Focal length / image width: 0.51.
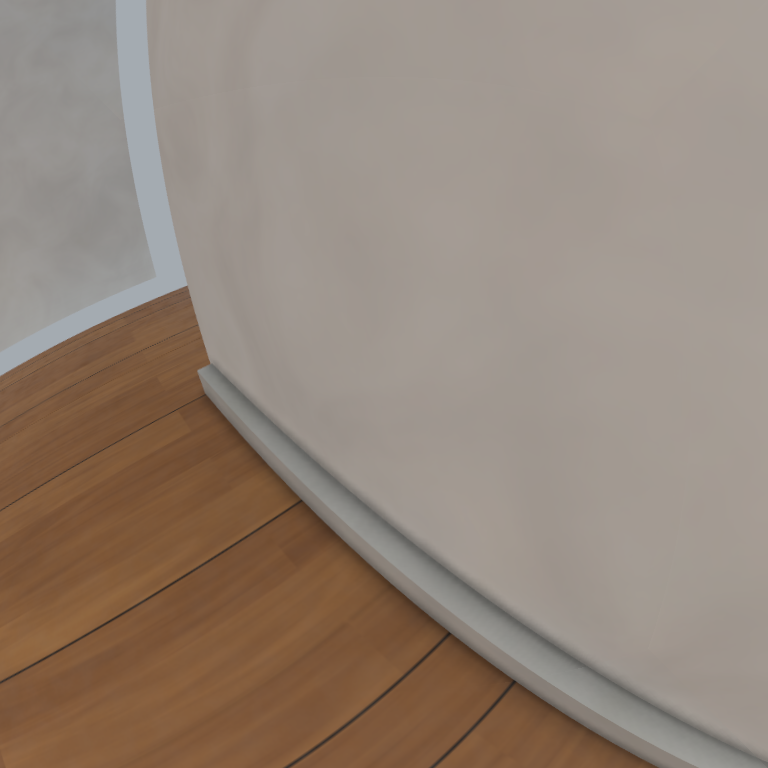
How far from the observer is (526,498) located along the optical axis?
34.7 centimetres

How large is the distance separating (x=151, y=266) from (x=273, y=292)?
2123 millimetres

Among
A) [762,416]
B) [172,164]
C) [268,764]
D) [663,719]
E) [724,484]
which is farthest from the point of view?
[172,164]

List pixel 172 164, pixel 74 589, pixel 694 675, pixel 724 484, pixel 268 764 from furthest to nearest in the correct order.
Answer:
pixel 172 164 > pixel 74 589 > pixel 268 764 > pixel 694 675 > pixel 724 484

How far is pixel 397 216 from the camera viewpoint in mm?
313

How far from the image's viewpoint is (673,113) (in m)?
0.13

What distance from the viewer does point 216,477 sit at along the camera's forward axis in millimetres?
807

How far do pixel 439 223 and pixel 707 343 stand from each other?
0.21 m

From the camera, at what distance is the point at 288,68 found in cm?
31.1

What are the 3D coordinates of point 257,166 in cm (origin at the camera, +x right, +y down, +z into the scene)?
(-16.5, -28.3, 43.7)

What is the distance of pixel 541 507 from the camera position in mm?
336

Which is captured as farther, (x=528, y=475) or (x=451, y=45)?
(x=528, y=475)

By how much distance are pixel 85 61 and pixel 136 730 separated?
2.81m

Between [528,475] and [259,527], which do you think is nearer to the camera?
[528,475]

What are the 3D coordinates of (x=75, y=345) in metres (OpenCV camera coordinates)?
(-1.468, -0.183, 1.451)

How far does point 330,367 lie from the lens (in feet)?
1.71

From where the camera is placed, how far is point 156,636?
1.621 ft

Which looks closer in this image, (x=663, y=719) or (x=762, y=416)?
(x=762, y=416)

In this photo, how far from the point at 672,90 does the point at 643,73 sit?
0.02 m

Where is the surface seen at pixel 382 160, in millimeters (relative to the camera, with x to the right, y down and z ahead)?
(-1, -189, 294)

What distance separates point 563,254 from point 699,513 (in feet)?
0.70

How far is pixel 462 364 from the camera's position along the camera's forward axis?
0.34 meters

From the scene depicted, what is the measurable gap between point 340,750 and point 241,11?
983 mm
